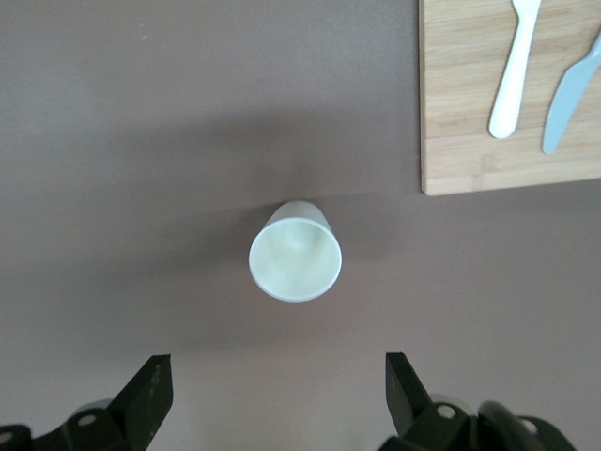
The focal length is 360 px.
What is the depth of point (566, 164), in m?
0.335
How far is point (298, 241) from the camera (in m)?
0.377
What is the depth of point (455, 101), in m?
0.316
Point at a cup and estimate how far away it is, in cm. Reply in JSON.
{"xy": [297, 235], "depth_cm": 37.8}
